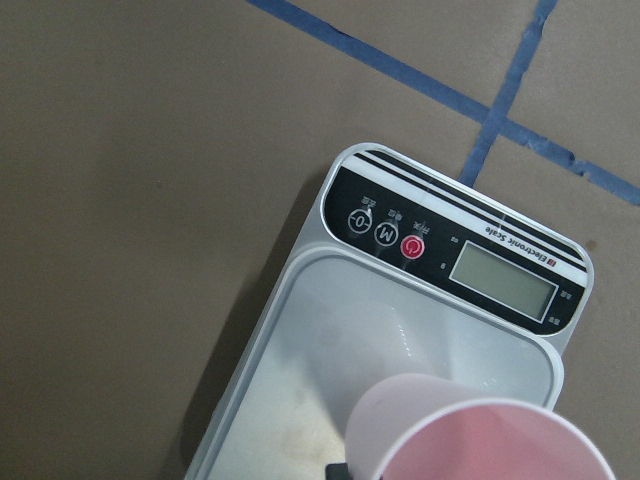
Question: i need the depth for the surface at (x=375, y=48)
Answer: Approximately 24.5 cm.

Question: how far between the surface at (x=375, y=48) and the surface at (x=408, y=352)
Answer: It's about 15.6 cm.

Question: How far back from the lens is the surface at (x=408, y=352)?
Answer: About 21.7 cm.

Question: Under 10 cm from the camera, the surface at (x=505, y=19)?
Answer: No.

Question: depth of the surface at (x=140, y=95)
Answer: Looks like 23.6 cm.

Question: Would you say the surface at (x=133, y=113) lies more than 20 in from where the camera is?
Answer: No.

